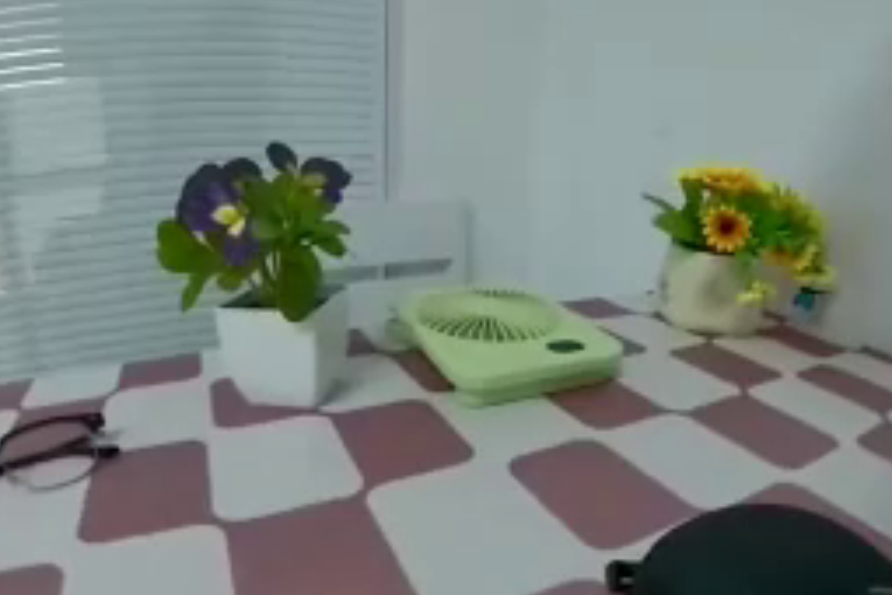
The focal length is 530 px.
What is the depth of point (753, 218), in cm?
43.4
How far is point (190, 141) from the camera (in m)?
0.681
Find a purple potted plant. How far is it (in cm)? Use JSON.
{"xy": [271, 243], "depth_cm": 27.0}
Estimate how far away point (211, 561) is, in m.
0.190
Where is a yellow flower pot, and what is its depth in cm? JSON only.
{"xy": [736, 236], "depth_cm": 38.1}
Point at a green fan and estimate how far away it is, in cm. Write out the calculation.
Pixel: (501, 344)
Opposite edges: (411, 344), (620, 344)
Apparent span = 620 - 411 = 209 px
Actual span ≈ 14.5 cm
Depth = focal length * actual span / apparent span = 530 * 14.5 / 209 = 36.8 cm
